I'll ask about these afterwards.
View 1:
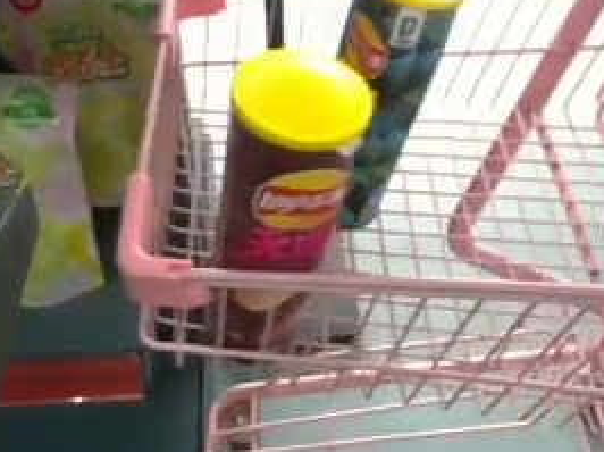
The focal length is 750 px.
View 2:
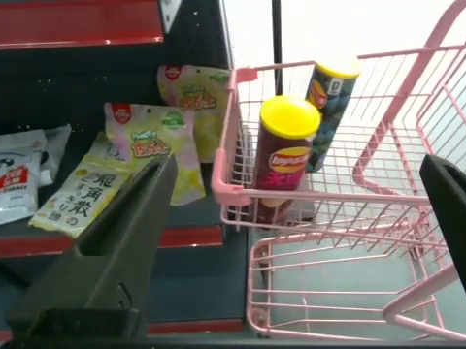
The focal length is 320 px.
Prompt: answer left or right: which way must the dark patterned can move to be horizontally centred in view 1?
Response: left

